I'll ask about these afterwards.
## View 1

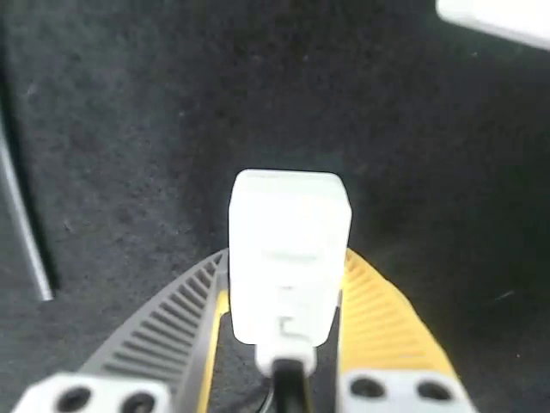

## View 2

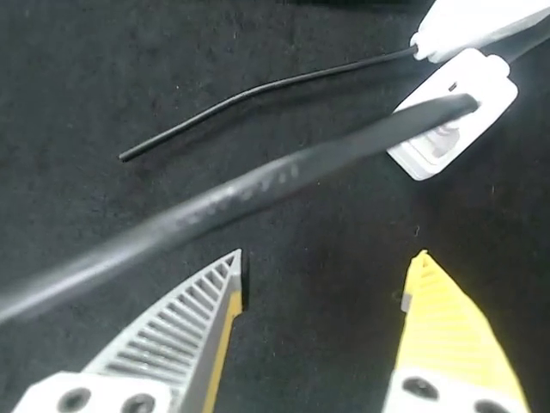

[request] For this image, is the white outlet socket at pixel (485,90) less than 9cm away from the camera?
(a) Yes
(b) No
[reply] (b) No
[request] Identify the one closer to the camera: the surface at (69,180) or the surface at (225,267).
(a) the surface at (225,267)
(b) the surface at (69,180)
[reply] (a) the surface at (225,267)
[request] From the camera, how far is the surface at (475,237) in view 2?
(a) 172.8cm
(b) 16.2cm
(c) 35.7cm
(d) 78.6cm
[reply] (b) 16.2cm
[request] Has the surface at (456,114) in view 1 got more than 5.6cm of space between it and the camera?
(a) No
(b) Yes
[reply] (b) Yes
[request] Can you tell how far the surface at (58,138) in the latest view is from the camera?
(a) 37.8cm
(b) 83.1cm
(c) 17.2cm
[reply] (c) 17.2cm
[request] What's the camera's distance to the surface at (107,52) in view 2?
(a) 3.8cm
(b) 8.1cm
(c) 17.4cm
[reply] (c) 17.4cm
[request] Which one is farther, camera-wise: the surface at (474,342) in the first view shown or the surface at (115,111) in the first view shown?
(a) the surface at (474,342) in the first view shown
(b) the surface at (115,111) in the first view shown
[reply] (a) the surface at (474,342) in the first view shown
